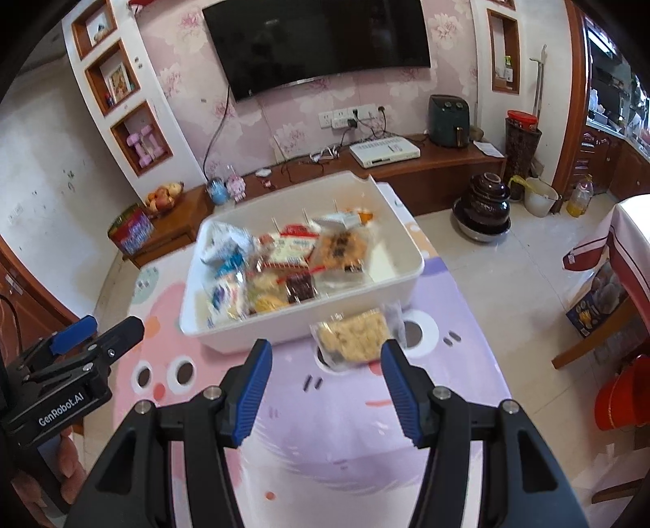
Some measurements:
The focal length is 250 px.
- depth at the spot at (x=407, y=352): 287 mm
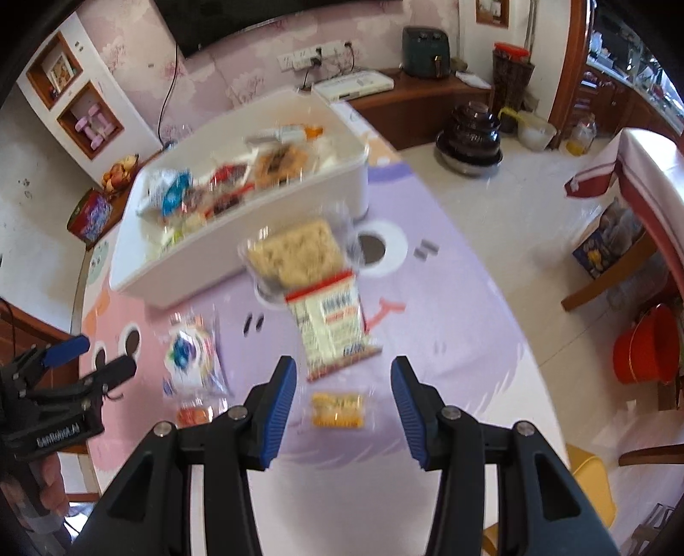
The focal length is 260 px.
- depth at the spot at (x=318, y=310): 226 mm
